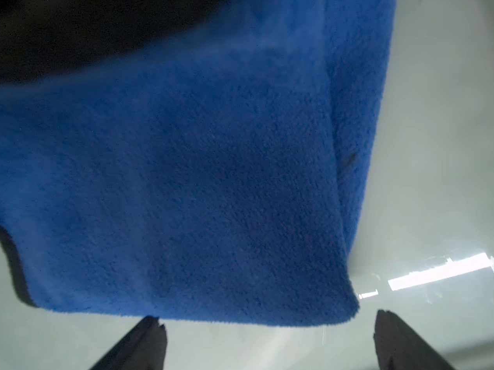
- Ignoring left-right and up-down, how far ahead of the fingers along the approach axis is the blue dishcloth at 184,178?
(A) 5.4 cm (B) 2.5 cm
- B
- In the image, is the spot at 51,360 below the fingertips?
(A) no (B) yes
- B
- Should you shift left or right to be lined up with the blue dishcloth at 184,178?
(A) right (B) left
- B
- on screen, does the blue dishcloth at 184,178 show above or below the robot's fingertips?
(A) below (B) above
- B
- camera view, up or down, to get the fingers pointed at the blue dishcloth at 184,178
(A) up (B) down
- A
